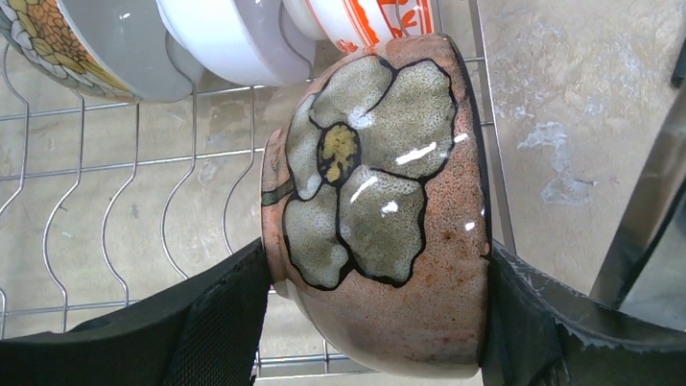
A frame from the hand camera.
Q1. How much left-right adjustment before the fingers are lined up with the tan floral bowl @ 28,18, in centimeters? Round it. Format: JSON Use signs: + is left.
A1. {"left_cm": 15}

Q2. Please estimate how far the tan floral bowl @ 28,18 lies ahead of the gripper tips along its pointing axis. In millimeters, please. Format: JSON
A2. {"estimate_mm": 88}

